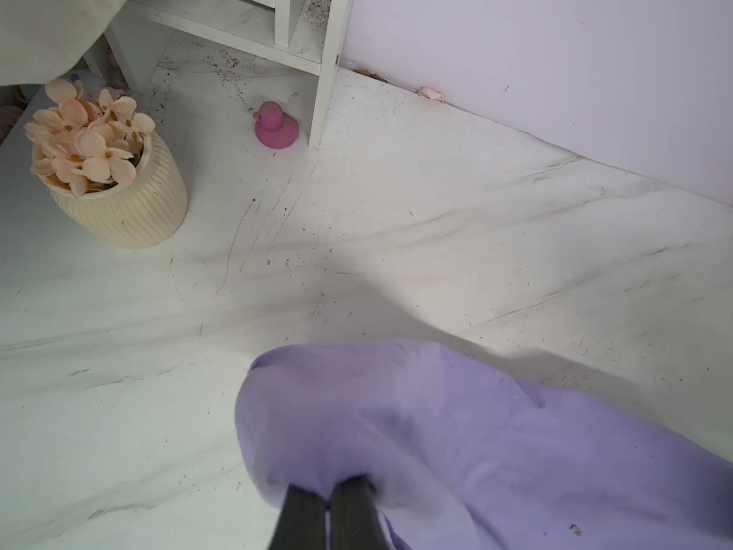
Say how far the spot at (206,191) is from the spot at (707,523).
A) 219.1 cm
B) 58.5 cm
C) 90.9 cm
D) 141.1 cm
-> B
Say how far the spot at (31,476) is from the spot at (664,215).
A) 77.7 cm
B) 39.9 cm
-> A
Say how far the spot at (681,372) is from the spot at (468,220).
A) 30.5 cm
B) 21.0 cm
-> A
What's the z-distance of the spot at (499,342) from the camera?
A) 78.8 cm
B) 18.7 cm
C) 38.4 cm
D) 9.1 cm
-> C
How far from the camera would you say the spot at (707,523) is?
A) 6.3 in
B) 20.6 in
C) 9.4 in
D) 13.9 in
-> D
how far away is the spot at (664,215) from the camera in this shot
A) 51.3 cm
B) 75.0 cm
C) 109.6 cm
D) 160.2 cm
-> A
